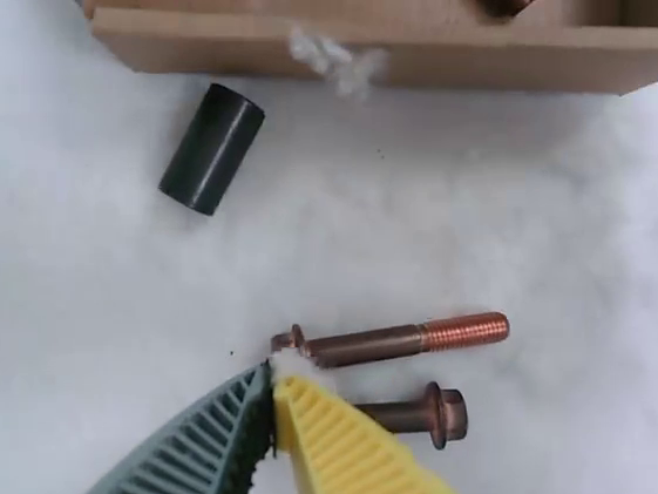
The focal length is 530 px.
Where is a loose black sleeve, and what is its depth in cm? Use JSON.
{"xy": [212, 146], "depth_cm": 15.6}
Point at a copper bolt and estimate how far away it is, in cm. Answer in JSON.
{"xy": [394, 343], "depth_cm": 16.9}
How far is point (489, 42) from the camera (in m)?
0.128
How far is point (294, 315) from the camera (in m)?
0.177
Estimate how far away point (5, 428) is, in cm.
17.2
